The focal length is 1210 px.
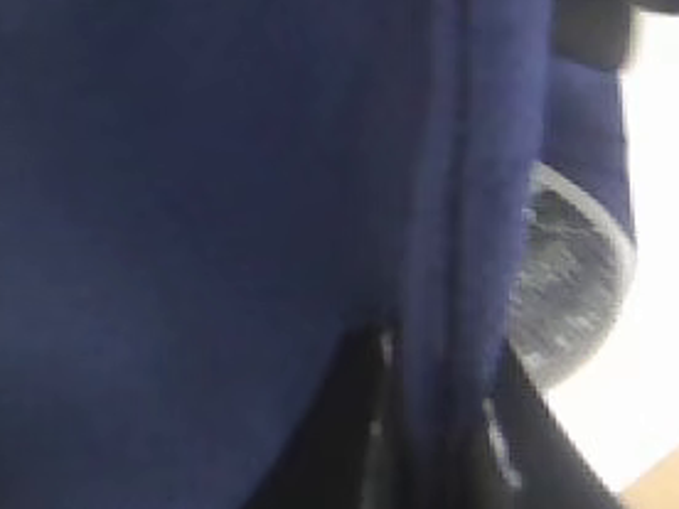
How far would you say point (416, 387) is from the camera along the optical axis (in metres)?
0.11

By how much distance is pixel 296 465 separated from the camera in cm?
9.3

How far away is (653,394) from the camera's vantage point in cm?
43.0

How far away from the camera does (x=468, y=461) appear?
0.10 metres

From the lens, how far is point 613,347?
413 mm

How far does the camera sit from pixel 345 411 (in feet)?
0.33
